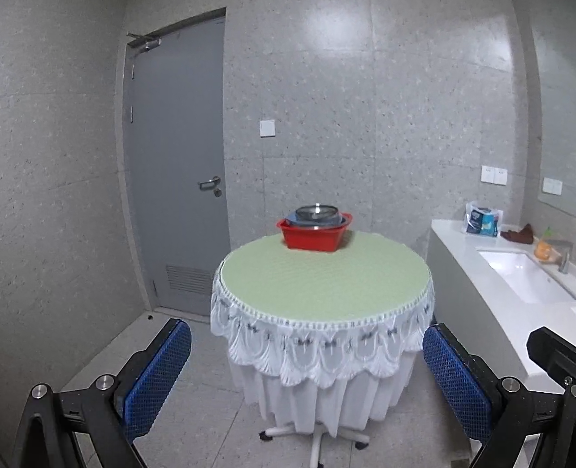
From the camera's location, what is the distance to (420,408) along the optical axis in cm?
116.5

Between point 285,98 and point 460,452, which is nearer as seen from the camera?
point 460,452

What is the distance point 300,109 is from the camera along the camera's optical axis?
161.2 cm

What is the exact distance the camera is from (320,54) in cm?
147.7

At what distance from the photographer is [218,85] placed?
1693 mm

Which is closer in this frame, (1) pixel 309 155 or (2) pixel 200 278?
(1) pixel 309 155

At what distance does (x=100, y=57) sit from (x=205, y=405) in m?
2.49

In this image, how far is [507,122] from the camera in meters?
1.29

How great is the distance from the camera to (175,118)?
1.84 meters

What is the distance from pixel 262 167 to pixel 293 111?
1.332ft

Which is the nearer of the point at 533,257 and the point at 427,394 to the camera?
the point at 533,257

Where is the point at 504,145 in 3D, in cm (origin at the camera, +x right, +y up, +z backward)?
(136.8, 58.5, -134.1)

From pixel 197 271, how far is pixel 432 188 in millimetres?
1836

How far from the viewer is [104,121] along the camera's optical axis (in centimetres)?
169.4

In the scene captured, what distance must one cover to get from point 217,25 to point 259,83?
0.64 m

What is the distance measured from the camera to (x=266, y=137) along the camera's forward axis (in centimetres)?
170.9

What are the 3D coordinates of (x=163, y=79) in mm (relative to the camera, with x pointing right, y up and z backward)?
(-970, 1182, -1772)

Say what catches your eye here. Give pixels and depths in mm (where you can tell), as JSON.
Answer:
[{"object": "grey door", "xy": [179, 164], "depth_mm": 1929}, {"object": "round table", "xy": [323, 285]}, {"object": "blue plate", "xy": [294, 218]}, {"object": "red plastic basin", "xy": [314, 236], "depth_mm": 907}, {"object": "white counter", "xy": [529, 316], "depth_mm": 545}, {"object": "steel bowl", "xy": [316, 213]}]
